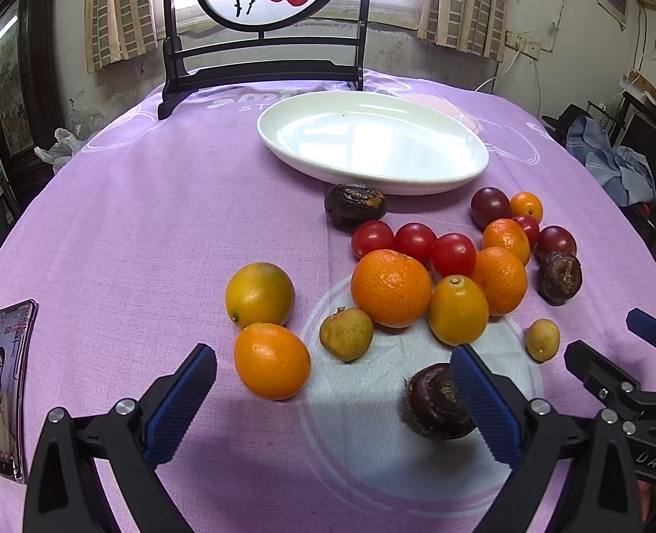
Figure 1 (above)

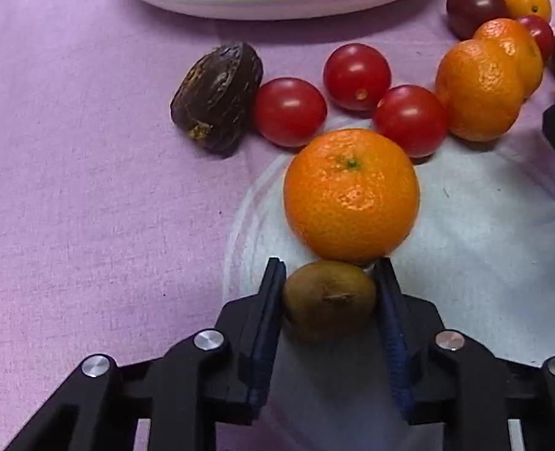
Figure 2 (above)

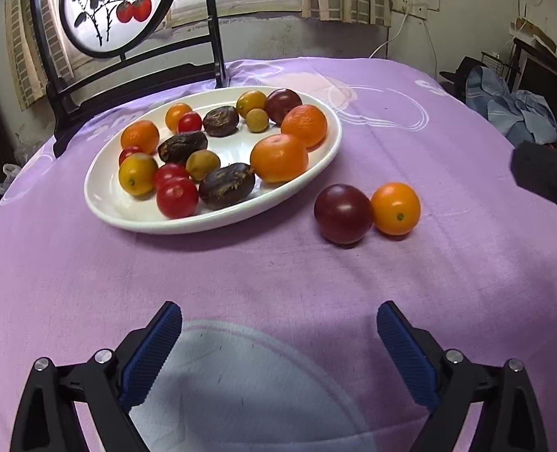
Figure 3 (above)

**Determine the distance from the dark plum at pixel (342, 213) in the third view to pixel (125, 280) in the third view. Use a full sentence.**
From the dark plum at pixel (342, 213) in the third view to pixel (125, 280) in the third view it is 0.156 meters.

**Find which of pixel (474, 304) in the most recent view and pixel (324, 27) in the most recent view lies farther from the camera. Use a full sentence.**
Of the two, pixel (474, 304) in the most recent view and pixel (324, 27) in the most recent view, the farther is pixel (324, 27) in the most recent view.

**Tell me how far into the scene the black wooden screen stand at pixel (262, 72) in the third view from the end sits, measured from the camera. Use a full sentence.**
The z-distance from the camera to the black wooden screen stand at pixel (262, 72) in the third view from the end is 0.415 meters.

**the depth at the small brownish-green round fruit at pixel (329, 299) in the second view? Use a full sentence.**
In camera coordinates, the small brownish-green round fruit at pixel (329, 299) in the second view has a depth of 0.103 meters.

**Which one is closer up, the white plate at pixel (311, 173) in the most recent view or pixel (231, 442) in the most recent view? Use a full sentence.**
Between the white plate at pixel (311, 173) in the most recent view and pixel (231, 442) in the most recent view, the one more in the foreground is pixel (231, 442) in the most recent view.

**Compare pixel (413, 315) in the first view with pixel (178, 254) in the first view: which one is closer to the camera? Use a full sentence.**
Of pixel (413, 315) in the first view and pixel (178, 254) in the first view, the camera is closer to pixel (413, 315) in the first view.

